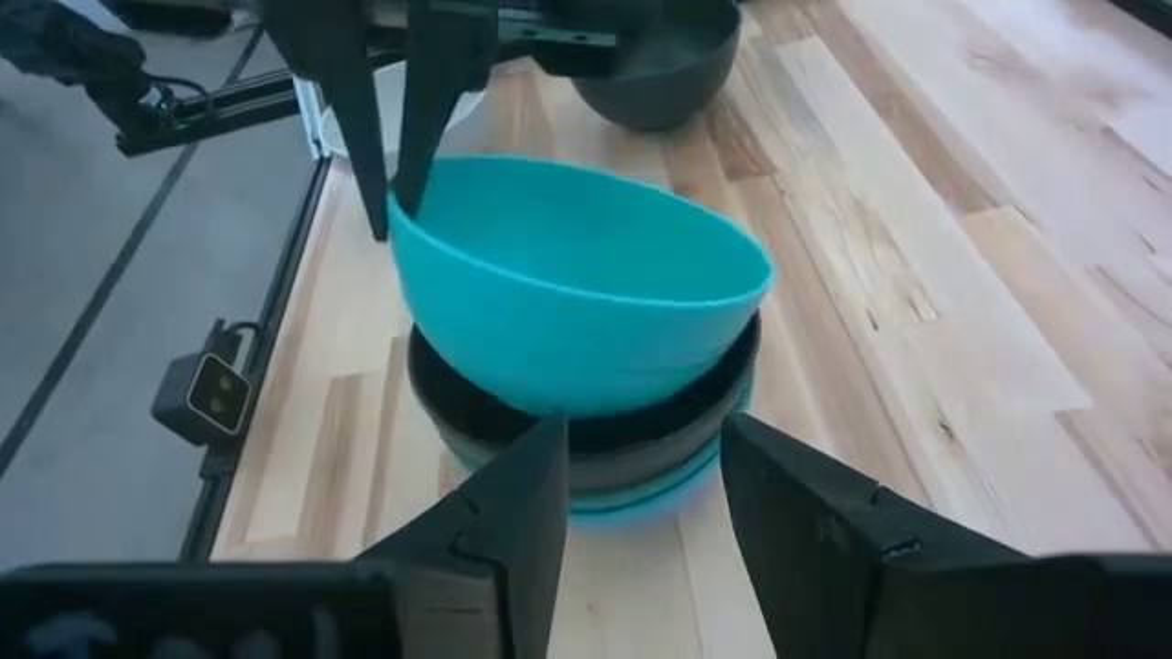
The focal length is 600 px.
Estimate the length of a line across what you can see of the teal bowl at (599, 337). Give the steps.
Physical size ≈ 12.0 cm
Edge pixels: (391, 249), (736, 335)
Apparent size = √((736 - 391)² + (335 - 249)²) = 356 px
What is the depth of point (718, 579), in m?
0.287
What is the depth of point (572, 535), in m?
0.315
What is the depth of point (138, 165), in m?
2.545
